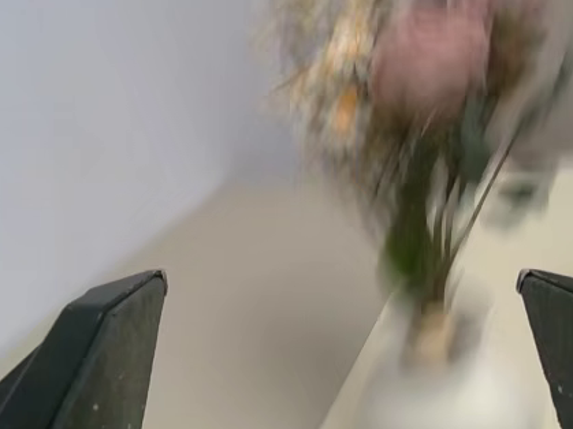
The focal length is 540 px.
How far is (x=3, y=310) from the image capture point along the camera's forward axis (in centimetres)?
55.9

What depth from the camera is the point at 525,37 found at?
0.633ft

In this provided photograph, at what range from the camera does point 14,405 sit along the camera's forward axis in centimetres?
6.1

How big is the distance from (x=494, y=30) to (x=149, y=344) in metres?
0.159

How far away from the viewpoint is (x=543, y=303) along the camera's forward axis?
95mm

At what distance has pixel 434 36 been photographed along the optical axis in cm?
18.3

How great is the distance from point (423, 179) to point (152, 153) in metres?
0.612

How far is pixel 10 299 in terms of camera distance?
22.31 inches

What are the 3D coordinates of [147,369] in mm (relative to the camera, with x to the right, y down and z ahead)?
(-24, 27, 91)

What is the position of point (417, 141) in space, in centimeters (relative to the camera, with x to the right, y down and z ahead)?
(4.8, -2.7, 20.0)

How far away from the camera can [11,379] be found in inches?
2.55

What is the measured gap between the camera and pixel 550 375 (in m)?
0.093

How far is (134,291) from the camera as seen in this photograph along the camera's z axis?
88 millimetres

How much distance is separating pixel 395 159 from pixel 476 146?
0.096 feet

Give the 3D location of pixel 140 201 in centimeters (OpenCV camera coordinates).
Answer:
(-19.9, -1.7, 74.0)
